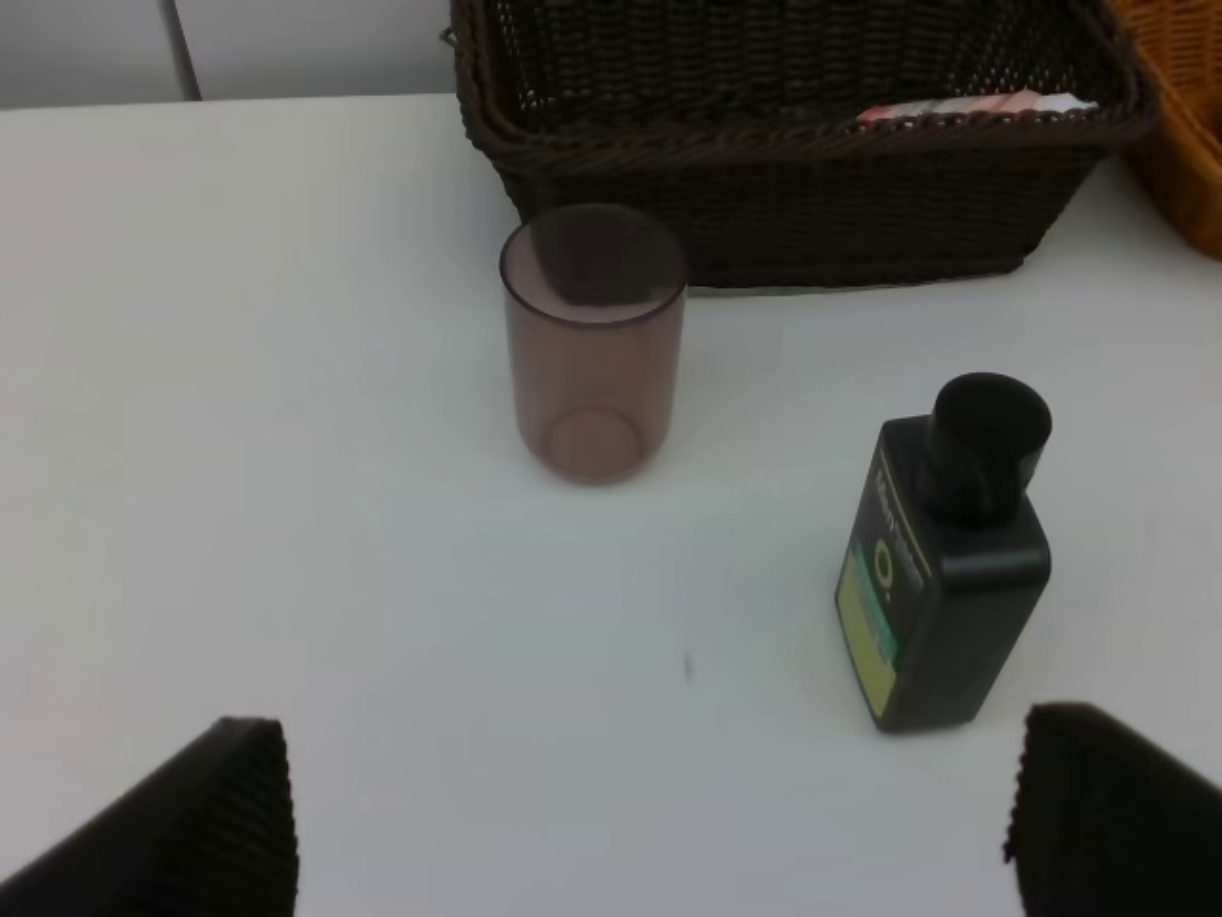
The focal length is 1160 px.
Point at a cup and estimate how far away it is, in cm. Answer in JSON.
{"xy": [590, 346], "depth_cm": 40.5}
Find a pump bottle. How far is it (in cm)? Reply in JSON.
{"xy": [948, 554], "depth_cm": 33.3}
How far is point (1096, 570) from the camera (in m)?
0.456
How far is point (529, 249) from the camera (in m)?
0.423
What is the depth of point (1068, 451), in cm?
49.6
